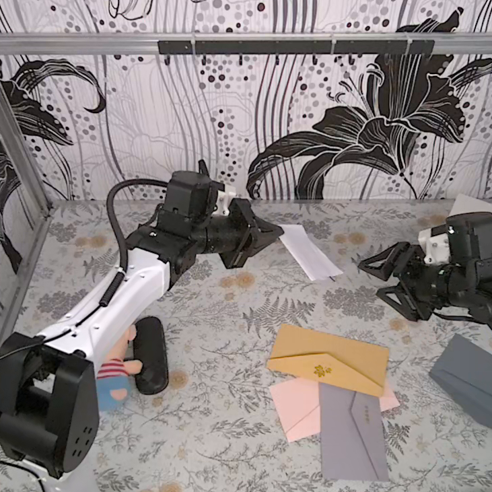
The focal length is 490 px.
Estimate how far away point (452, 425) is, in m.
0.879
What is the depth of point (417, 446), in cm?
86.0
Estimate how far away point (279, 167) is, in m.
1.198
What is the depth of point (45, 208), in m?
1.250
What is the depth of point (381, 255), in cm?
75.4
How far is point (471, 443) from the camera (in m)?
0.859
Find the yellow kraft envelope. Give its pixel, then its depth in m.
(311, 356), 0.958 m
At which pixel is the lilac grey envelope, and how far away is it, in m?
(352, 423), 0.869 m
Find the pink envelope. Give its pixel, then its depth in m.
(297, 400), 0.912 m
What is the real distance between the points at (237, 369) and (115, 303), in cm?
46.2
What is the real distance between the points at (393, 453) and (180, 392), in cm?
39.5
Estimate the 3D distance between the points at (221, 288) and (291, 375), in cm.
25.1
